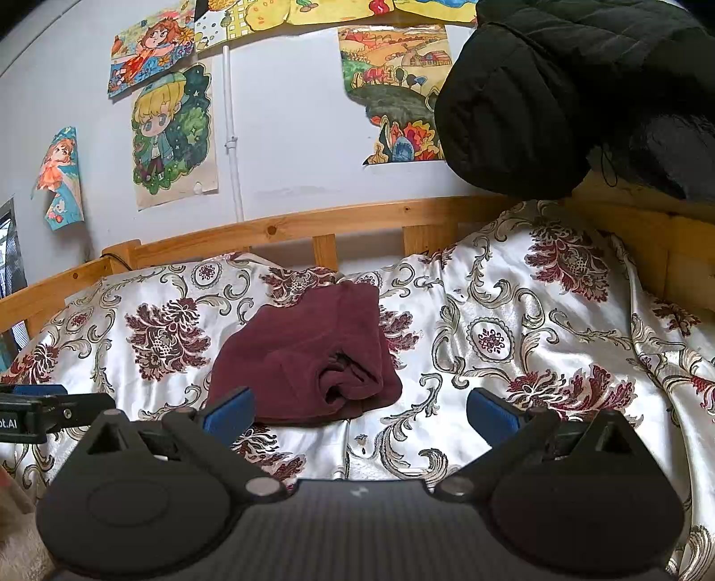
Estimate the camera's range to the folded maroon garment at x=309, y=360. Give it in centimetres. A rough figure will do.

Around 36 centimetres.

Estimate the camera's range to the point at x=302, y=248. Give it in centimetres. A rough figure will do.

Around 70 centimetres.

Estimate the camera's range to the point at x=417, y=543. Give it in centimetres. A rough figure will do.

Around 4 centimetres.

Estimate the camera's range to the point at x=397, y=279. Give it in centimetres. A rough figure will do.

Around 61 centimetres.

